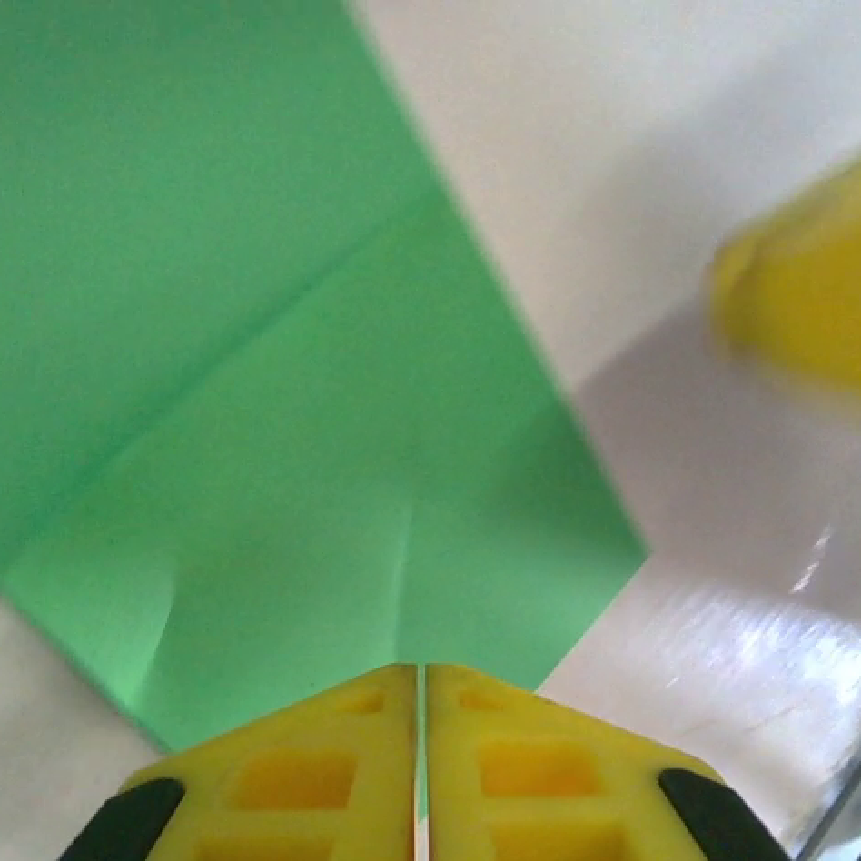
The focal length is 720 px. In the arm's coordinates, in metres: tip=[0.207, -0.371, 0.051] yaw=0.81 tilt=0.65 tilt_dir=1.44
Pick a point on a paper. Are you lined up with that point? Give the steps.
Paper: pixel (164, 222)
Where the gripper would land if it went straight down: (312, 622)
Offset right in the picture ≈ -0.022 m
Offset up in the picture ≈ 0.066 m
Picture right, in the arm's axes = (cos(yaw), sin(yaw)) = (cos(0.81), sin(0.81)) = (0.689, 0.724)
Picture up, in the arm's axes = (-sin(yaw), cos(yaw)) = (-0.724, 0.689)
Move = offset right × picture right + offset up × picture up = -0.022 × (0.689, 0.724) + 0.066 × (-0.724, 0.689) = (-0.063, 0.030) m
Goal = tip + move = (0.207, -0.371) + (-0.063, 0.030) = (0.144, -0.341) m
Length of the move = √((-0.063)² + 0.030²) = 0.070 m
Lined up (within 0.02 m)? 0.070 ≥ 0.02, so no
